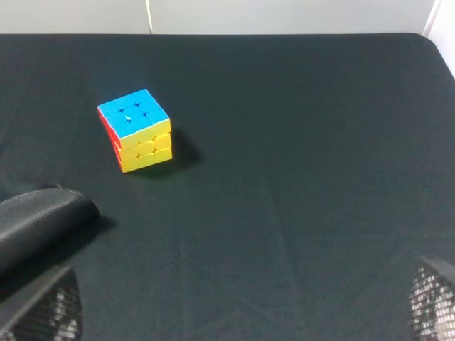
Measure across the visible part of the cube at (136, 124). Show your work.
Physical span ≈ 7.8 cm
Endpoints: (126, 95), (151, 164)
Span in the image = sqrt((151 - 126)^2 + (164 - 95)^2) = 73 px
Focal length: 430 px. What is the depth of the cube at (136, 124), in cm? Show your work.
Depth = focal length * physical span / span in the image = 430 * 7.8 / 73 = 45.9 cm
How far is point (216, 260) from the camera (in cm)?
39.3
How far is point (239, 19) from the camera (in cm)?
69.3
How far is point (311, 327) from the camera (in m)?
0.352
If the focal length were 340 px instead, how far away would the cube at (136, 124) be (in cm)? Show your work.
Depth = focal length * physical span / span in the image = 340 * 7.8 / 73 = 36.3 cm
